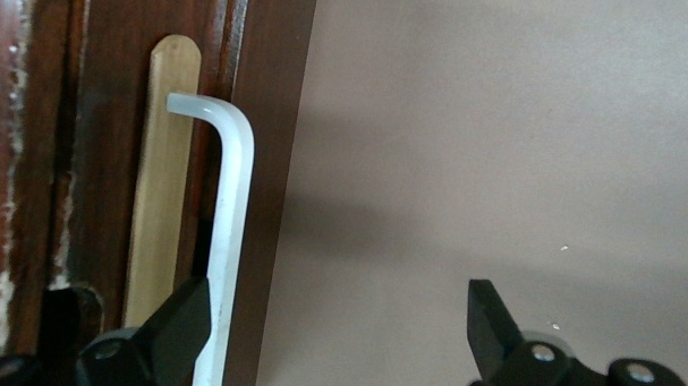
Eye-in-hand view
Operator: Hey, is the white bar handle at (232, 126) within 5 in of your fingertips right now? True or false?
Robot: True
